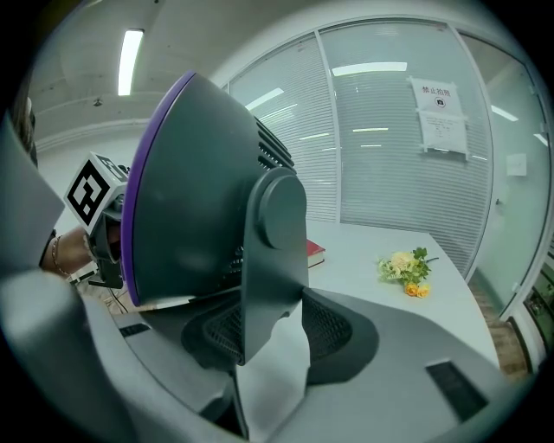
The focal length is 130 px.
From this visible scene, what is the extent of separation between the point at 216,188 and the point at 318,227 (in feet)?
2.698

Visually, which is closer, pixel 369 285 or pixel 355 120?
pixel 369 285

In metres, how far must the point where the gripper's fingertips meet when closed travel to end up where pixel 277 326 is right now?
0.226

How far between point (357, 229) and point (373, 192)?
0.880 feet

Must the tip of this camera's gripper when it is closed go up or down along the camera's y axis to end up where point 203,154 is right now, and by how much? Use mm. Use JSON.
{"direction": "up", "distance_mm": 90}

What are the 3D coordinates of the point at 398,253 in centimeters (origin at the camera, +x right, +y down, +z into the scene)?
(39.1, 9.0, 33.7)

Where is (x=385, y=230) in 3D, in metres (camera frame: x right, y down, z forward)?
(0.645, 0.030, 0.668)

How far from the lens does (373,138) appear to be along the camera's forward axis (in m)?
0.616

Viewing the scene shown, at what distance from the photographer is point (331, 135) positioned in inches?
29.42

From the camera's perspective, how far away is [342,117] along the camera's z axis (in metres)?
0.669

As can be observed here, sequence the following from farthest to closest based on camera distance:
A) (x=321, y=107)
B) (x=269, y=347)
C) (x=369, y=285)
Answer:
(x=321, y=107)
(x=369, y=285)
(x=269, y=347)

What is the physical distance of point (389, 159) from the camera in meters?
0.604

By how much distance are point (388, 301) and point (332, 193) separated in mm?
756

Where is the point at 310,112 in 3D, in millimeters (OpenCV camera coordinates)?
(224, -826, 763)

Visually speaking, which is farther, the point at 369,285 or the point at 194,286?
the point at 369,285

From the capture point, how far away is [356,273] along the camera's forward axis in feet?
1.263

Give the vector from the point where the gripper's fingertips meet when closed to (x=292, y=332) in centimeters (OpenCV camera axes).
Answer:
(3.4, 17.7, 12.8)

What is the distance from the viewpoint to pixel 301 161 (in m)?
0.932

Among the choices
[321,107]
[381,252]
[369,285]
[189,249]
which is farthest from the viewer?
[321,107]

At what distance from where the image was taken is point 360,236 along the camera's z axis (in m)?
0.646

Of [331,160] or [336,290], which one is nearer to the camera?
[336,290]

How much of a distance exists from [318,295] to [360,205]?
2.929ft

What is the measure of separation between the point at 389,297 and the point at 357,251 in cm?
26.3

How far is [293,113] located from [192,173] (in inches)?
45.60

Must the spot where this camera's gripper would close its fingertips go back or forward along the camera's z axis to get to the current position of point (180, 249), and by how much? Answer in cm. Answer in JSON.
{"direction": "back", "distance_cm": 5.3}

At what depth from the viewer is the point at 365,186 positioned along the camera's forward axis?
0.737 m

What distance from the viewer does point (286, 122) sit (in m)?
0.888
